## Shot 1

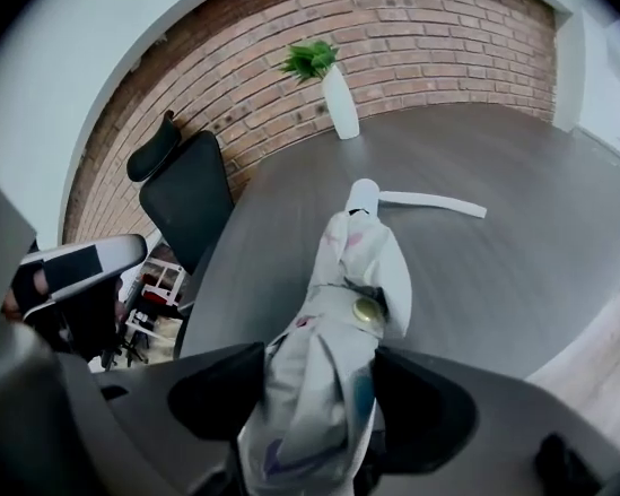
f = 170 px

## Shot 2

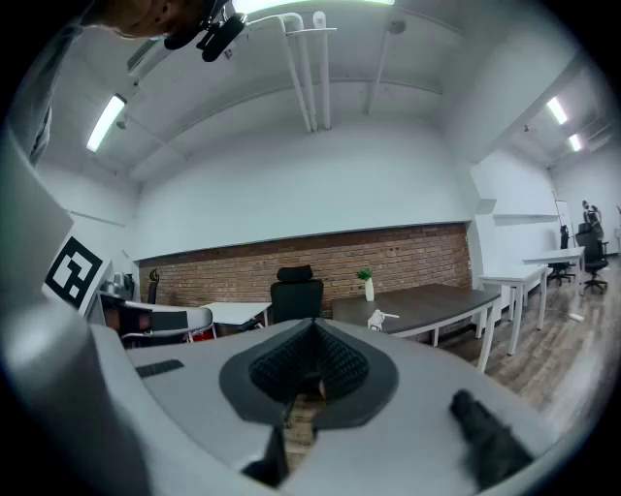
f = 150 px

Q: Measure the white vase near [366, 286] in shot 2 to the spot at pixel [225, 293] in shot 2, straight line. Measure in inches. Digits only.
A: 65
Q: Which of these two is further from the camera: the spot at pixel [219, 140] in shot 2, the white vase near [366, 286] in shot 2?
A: spot at pixel [219, 140] in shot 2
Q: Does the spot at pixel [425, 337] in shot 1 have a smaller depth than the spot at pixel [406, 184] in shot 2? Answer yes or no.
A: Yes
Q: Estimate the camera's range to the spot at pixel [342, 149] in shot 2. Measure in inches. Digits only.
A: 62
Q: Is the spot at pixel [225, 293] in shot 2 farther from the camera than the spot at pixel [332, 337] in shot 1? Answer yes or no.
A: Yes
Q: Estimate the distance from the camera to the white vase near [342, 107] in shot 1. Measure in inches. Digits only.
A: 16
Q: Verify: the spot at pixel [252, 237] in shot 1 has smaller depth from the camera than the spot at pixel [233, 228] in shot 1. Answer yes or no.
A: Yes
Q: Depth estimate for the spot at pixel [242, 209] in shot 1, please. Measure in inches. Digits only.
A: 16
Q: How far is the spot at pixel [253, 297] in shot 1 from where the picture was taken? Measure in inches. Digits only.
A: 8
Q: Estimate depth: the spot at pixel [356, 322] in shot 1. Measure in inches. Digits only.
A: 3
